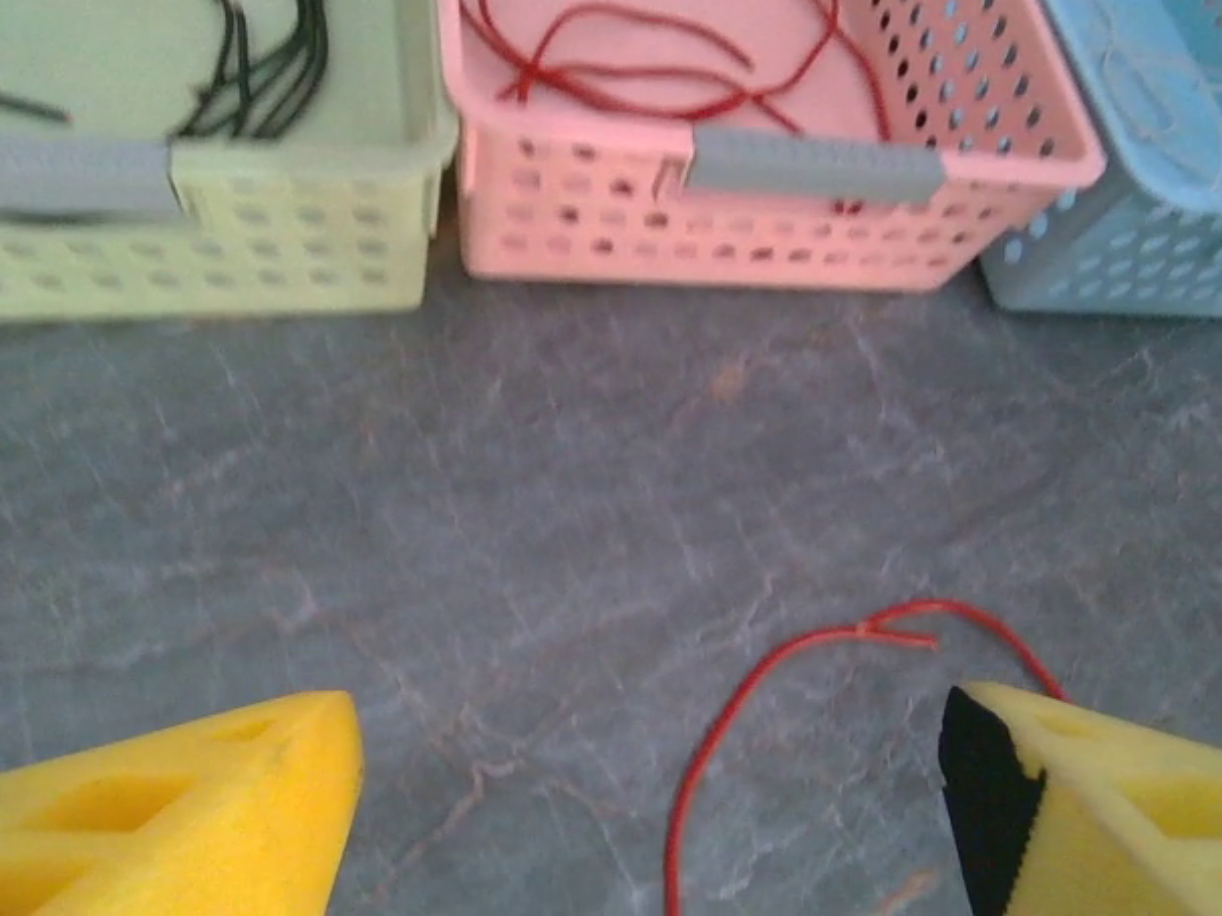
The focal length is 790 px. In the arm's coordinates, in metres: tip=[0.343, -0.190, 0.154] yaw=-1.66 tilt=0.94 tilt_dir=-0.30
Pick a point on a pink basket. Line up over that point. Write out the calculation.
Pink basket: pixel (665, 232)
Where the gripper would land: (509, 782)
Offset right in the picture ≈ 0.036 m
Offset up in the picture ≈ 0.164 m
Picture right, in the arm's axes = (cos(yaw), sin(yaw)) = (cos(-1.66), sin(-1.66)) = (-0.089, -0.996)
Picture up, in the arm's axes = (-sin(yaw), cos(yaw)) = (0.996, -0.089)
Move = offset right × picture right + offset up × picture up = 0.036 × (-0.089, -0.996) + 0.164 × (0.996, -0.089) = (0.160, -0.050) m
Target = tip + move = (0.343, -0.190) + (0.160, -0.050) = (0.503, -0.240) m
Distance to move = √(0.160² + (-0.050)²) = 0.168 m
Lined up already (within 0.02 m)? 0.168 ≥ 0.02, so no
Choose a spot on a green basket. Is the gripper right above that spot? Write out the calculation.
Green basket: pixel (242, 252)
Where the gripper would land: (509, 782)
Offset right in the picture ≈ -0.088 m
Offset up in the picture ≈ 0.133 m
Picture right, in the arm's axes = (cos(yaw), sin(yaw)) = (cos(-1.66), sin(-1.66)) = (-0.089, -0.996)
Picture up, in the arm's axes = (-sin(yaw), cos(yaw)) = (0.996, -0.089)
Move = offset right × picture right + offset up × picture up = -0.088 × (-0.089, -0.996) + 0.133 × (0.996, -0.089) = (0.140, 0.076) m
Target = tip + move = (0.343, -0.190) + (0.140, 0.076) = (0.483, -0.114) m
Distance to move = √(0.140² + 0.076²) = 0.159 m
Lined up (within 0.02 m)? 0.159 ≥ 0.02, so no
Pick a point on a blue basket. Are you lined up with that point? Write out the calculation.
Blue basket: pixel (1128, 262)
Where the gripper would land: (509, 782)
Offset right in the picture ≈ 0.214 m
Offset up in the picture ≈ 0.178 m
Picture right, in the arm's axes = (cos(yaw), sin(yaw)) = (cos(-1.66), sin(-1.66)) = (-0.089, -0.996)
Picture up, in the arm's axes = (-sin(yaw), cos(yaw)) = (0.996, -0.089)
Move = offset right × picture right + offset up × picture up = 0.214 × (-0.089, -0.996) + 0.178 × (0.996, -0.089) = (0.158, -0.229) m
Target = tip + move = (0.343, -0.190) + (0.158, -0.229) = (0.501, -0.419) m
Distance to move = √(0.158² + (-0.229)²) = 0.278 m
Lined up (within 0.02 m)? 0.278 ≥ 0.02, so no
